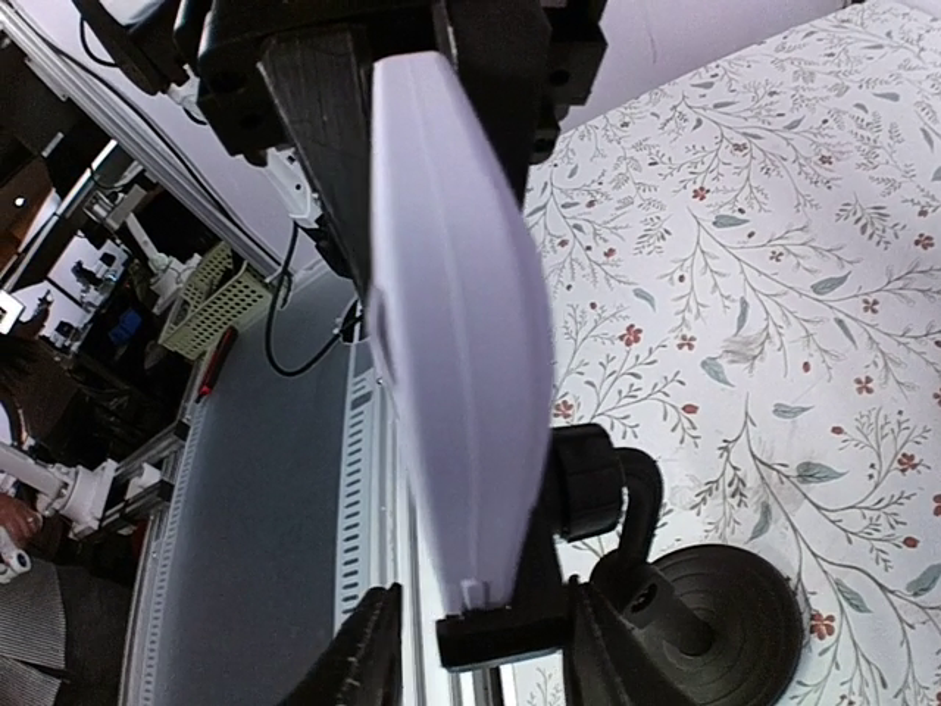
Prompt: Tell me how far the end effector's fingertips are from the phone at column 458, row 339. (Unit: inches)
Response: 3.0

